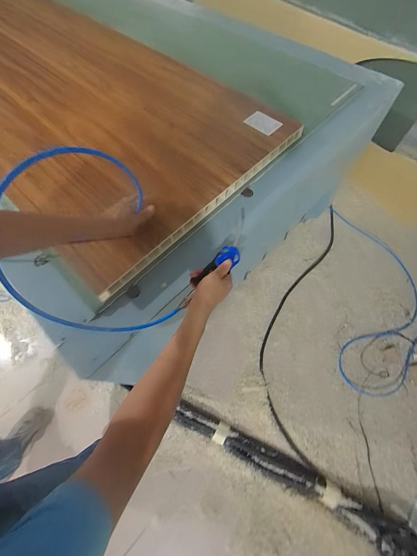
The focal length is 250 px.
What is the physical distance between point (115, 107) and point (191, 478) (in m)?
1.54

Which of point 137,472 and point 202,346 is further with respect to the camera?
point 202,346

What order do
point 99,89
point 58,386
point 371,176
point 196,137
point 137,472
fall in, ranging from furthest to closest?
point 371,176 > point 58,386 > point 99,89 > point 196,137 > point 137,472

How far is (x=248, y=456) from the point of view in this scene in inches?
43.21

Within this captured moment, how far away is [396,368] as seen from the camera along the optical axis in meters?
1.27

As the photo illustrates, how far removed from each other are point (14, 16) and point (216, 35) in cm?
103.4

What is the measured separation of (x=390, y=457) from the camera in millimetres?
1139

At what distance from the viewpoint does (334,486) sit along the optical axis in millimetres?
1058

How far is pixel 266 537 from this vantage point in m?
1.01

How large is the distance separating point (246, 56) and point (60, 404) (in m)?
1.86

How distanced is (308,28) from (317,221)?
1200 millimetres

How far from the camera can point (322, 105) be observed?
2.910ft

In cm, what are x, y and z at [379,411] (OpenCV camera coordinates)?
(82.8, 64.9, 119.2)

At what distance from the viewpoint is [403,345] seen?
4.290 ft

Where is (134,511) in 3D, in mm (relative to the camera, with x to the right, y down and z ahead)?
(-321, 1011, 1066)

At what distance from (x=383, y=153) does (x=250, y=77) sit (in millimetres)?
928

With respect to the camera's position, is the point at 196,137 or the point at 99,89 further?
the point at 99,89

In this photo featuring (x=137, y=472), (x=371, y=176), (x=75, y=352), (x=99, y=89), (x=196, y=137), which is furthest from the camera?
(x=371, y=176)

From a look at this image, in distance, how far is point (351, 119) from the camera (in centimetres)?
86.7

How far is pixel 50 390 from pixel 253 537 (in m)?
1.13

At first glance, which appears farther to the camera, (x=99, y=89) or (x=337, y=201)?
(x=337, y=201)

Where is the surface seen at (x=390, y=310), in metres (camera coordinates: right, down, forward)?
(1.035, 0.185, 1.394)

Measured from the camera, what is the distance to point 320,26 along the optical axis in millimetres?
1504
